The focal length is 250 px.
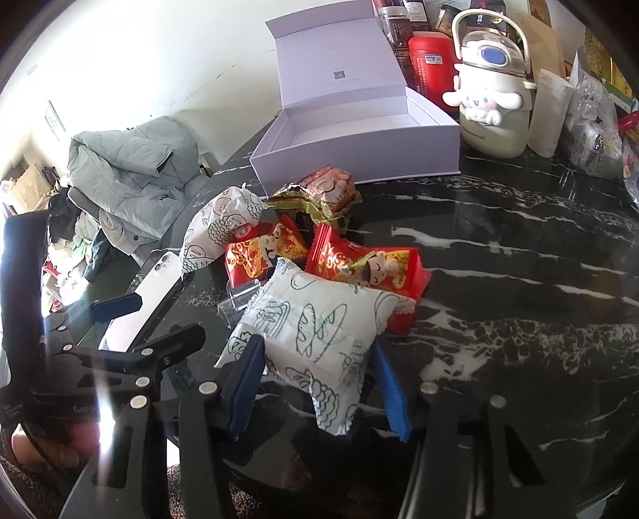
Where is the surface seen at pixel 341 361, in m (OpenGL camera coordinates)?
(0.010, -0.037, -0.102)

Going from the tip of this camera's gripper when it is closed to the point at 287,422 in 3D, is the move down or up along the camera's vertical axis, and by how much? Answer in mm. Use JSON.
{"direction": "down", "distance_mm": 53}

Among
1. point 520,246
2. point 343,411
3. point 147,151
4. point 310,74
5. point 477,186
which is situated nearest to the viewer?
point 343,411

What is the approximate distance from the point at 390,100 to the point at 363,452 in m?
0.473

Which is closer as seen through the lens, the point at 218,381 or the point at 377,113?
the point at 218,381

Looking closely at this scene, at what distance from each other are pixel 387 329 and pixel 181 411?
4.64 inches

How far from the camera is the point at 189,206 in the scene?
350 millimetres

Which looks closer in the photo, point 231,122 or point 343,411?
point 343,411

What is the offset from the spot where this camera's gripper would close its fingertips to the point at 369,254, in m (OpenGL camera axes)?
(0.032, 0.050, -0.023)

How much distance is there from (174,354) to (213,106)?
2.934 feet

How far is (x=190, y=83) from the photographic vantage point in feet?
1.907

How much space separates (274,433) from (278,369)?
0.189 ft

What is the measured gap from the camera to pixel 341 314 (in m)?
0.111

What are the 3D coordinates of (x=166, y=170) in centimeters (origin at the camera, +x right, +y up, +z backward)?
(-53.8, 37.9, -69.7)

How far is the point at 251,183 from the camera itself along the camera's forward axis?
32.5 cm

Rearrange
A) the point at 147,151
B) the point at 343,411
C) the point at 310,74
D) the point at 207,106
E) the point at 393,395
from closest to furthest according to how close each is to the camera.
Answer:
the point at 393,395
the point at 343,411
the point at 310,74
the point at 147,151
the point at 207,106

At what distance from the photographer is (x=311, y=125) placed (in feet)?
1.270

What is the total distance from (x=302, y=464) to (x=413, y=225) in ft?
0.647

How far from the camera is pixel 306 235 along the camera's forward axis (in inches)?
8.74

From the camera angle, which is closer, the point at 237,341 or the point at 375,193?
the point at 237,341

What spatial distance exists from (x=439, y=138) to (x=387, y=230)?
0.380 ft

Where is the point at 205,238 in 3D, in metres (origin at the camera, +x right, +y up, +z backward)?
(-0.100, 0.034, -0.201)

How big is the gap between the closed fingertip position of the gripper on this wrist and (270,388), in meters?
0.052

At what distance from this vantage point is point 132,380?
0.078 meters

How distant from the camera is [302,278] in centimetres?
12.7

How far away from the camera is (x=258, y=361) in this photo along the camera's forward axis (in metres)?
0.101

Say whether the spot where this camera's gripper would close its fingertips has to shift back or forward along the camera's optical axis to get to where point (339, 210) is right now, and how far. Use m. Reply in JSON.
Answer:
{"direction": "forward", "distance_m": 0.046}
